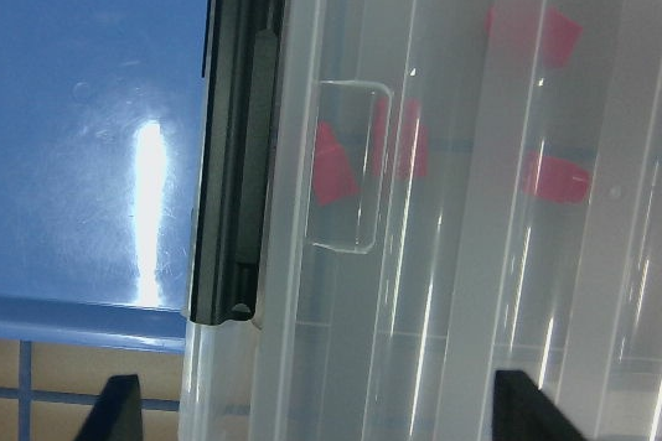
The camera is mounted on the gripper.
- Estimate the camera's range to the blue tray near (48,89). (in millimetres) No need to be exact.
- Somewhere near 446 mm.
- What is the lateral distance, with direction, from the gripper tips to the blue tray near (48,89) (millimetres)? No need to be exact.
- My estimate is 185 mm to the left.
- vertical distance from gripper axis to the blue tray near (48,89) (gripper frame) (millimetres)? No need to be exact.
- Go 93 mm up.
